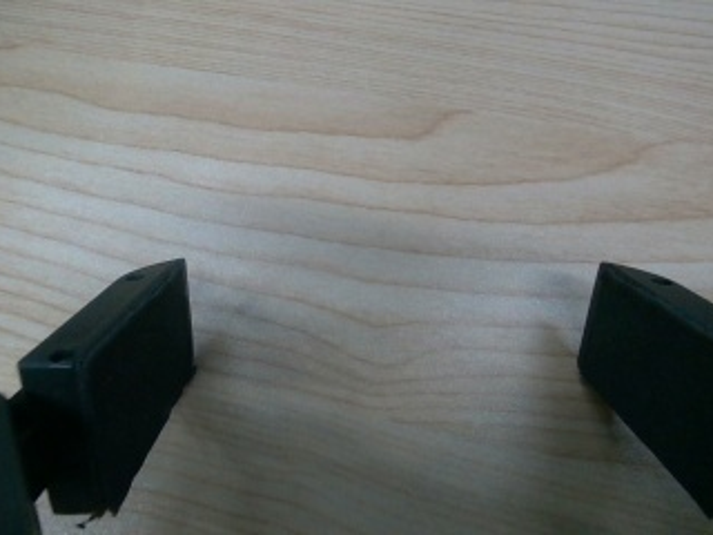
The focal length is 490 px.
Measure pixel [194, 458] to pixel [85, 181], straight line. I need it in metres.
0.08 metres.

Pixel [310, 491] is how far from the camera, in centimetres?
9 centimetres.

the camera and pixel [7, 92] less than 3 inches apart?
No.

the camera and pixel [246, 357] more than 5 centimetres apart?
Yes.

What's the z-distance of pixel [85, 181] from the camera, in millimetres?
120 millimetres.

